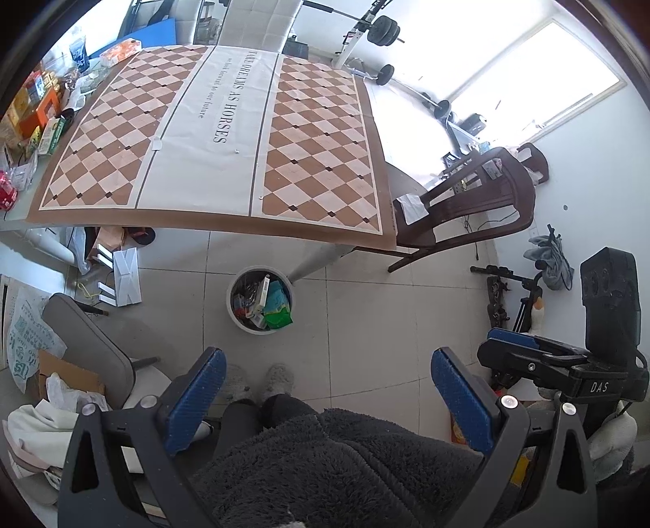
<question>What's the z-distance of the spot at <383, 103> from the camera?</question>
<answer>195.4 centimetres</answer>
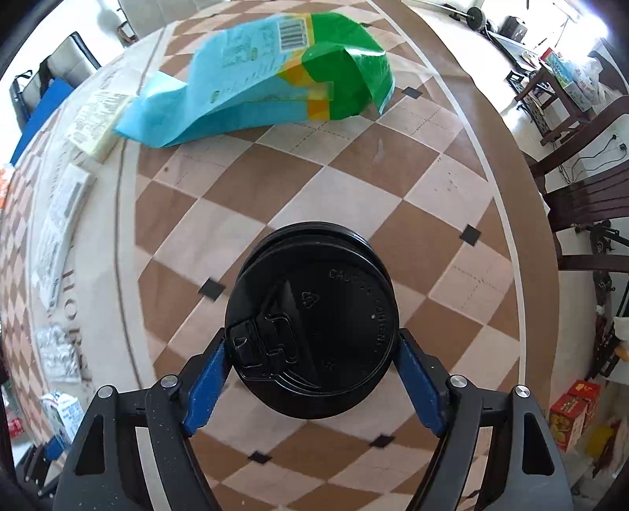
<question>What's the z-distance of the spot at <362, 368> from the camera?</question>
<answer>9.7 centimetres</answer>
